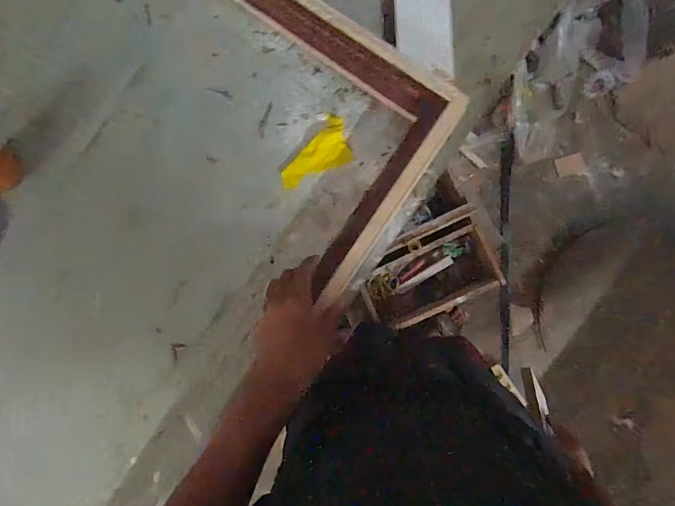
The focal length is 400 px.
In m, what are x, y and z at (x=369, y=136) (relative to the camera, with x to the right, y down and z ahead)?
(0.043, -0.156, 0.531)

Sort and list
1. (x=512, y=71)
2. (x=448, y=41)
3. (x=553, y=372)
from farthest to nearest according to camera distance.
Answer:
(x=553, y=372) → (x=512, y=71) → (x=448, y=41)

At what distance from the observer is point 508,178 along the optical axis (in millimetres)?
1304

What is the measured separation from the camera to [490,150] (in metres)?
1.28

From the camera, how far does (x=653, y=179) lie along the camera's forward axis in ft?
4.12

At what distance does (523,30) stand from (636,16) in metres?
0.34

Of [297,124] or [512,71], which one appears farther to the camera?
[512,71]

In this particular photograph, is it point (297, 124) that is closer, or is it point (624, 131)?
point (297, 124)

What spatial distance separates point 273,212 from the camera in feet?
1.77

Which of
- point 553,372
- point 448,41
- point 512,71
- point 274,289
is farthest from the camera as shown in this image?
point 553,372

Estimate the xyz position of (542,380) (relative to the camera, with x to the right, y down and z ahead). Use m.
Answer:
(0.689, 0.430, 1.330)

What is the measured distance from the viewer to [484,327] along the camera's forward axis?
1.35 metres

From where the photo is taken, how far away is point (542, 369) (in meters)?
1.31

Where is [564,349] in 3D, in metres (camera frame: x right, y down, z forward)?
(0.729, 0.311, 1.271)

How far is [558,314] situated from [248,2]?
4.047ft

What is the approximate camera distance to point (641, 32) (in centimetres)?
115.9

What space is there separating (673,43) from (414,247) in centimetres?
97.1

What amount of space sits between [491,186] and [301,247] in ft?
3.14

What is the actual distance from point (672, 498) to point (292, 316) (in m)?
1.47

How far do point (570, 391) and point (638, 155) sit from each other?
79.6cm

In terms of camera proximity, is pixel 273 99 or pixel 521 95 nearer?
pixel 273 99

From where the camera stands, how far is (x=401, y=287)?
1274mm

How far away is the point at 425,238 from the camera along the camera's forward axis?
118.1 centimetres
